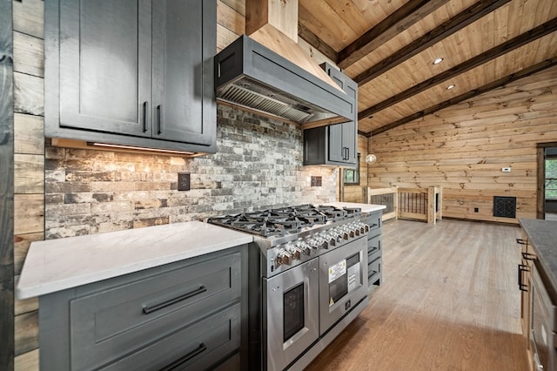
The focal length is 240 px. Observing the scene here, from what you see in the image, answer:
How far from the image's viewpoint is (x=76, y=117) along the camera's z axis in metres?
1.02

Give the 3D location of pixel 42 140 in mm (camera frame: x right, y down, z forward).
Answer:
(-1174, -223, 1181)

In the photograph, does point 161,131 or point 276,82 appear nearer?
point 161,131

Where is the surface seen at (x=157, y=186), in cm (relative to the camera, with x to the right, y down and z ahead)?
(-82, 1, 160)

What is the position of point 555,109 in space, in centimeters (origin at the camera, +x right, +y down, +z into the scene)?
(671, -184, 575)

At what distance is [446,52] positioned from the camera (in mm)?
4527

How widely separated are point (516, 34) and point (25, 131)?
6.98 metres

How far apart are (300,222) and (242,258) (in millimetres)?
503

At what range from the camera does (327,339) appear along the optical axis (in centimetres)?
170

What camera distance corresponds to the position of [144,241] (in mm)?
1193

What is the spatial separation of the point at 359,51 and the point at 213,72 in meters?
3.11

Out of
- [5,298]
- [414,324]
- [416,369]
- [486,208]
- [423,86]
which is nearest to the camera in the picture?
[5,298]

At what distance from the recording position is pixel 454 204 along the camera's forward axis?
7.15 m

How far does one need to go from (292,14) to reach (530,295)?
2613mm

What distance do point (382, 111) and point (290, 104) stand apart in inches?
235

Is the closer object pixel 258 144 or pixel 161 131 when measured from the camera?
pixel 161 131

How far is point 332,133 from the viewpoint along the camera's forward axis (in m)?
2.68

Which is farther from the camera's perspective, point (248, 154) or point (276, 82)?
point (248, 154)

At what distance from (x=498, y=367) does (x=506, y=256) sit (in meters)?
3.09

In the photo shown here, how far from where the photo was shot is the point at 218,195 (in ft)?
6.30

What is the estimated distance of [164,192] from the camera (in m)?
1.63

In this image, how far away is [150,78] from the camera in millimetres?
1233

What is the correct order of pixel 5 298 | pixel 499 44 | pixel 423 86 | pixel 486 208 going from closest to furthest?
pixel 5 298 → pixel 499 44 → pixel 423 86 → pixel 486 208
